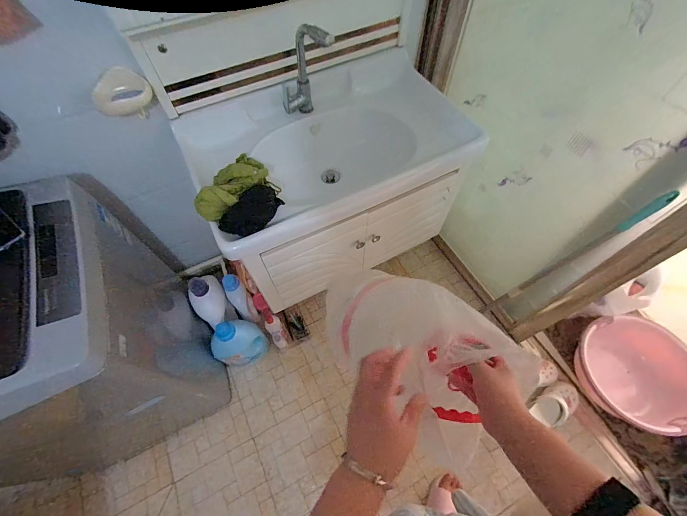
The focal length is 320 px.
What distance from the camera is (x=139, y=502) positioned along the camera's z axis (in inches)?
42.85

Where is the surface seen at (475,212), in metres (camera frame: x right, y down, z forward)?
(0.515, -0.178, 1.233)

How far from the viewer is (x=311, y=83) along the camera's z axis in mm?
1044

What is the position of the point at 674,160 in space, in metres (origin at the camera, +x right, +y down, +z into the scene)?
(0.682, -0.201, 0.655)

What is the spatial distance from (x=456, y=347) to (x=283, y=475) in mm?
1046

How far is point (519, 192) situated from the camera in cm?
102.9

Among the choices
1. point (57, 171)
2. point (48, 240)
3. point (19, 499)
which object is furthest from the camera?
point (19, 499)

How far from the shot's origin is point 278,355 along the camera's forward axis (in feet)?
4.29

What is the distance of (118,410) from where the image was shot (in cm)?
114.1

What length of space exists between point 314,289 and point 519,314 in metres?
0.81

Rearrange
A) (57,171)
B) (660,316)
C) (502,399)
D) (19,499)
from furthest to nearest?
(660,316), (19,499), (57,171), (502,399)

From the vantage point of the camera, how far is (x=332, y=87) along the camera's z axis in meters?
1.06

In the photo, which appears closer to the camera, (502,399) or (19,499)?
(502,399)

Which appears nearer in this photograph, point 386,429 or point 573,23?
point 386,429

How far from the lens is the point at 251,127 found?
96.7cm

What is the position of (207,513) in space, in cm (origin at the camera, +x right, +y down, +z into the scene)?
(-46.3, 87.1, 107.5)

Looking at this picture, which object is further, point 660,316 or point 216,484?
point 660,316

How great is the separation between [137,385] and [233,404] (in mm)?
353

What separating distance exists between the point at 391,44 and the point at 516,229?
0.76 metres

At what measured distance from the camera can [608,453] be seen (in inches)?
45.02

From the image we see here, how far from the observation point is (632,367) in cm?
124.8

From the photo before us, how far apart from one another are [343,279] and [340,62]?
2.445 ft

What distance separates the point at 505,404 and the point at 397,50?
111.2cm
